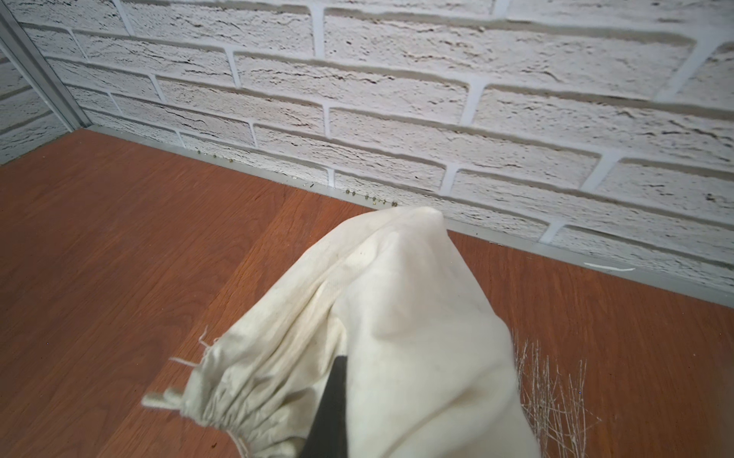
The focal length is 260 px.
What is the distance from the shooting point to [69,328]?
0.261 meters

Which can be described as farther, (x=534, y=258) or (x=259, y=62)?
(x=259, y=62)

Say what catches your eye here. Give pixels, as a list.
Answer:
- bag (397,309)

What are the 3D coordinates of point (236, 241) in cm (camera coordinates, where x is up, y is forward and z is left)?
(-2.0, 33.3, 15.1)

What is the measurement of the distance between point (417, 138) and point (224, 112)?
30.5cm

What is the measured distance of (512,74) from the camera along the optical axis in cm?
24.5

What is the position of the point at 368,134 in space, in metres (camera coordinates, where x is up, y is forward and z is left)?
(0.112, 0.343, -0.019)

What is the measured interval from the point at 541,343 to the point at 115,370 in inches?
15.83

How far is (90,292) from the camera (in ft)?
0.944

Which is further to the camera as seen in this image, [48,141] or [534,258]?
[48,141]

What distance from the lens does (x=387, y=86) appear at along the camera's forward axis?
29.5 centimetres

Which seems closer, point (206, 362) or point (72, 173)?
point (206, 362)

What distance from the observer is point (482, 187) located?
1.080ft

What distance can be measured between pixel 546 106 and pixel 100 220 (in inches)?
22.11

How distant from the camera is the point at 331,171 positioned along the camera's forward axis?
40.6 centimetres

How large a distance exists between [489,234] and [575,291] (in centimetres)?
10.7

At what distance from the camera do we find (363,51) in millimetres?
280

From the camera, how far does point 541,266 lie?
1.000 ft
